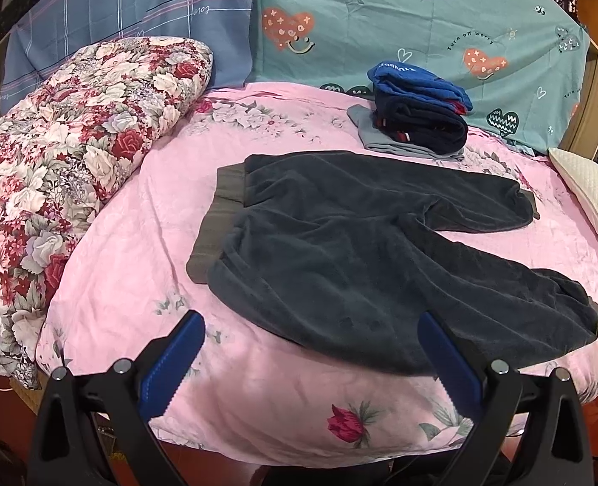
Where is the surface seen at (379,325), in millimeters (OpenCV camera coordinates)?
(67, 70, 205)

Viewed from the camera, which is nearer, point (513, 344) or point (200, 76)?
point (513, 344)

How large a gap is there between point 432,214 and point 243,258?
0.25 meters

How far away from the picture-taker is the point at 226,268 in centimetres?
22.5

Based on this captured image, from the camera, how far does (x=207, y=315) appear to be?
224 mm

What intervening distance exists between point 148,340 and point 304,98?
2.139ft

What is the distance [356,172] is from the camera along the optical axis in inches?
14.84

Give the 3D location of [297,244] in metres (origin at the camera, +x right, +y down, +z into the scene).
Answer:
(-0.002, 0.001, 0.265)

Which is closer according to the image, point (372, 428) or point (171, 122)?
point (372, 428)

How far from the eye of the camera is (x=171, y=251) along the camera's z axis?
0.917 ft

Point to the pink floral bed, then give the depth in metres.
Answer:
(267, 417), 0.162 metres

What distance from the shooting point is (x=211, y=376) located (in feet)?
0.59

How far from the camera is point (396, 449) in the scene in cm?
14.4

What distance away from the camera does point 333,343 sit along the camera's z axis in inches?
7.46

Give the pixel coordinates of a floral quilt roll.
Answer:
(55,170)

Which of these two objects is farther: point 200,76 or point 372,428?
point 200,76

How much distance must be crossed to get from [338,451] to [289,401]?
0.06m

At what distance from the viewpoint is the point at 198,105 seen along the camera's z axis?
578 mm

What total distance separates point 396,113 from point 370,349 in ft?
1.45
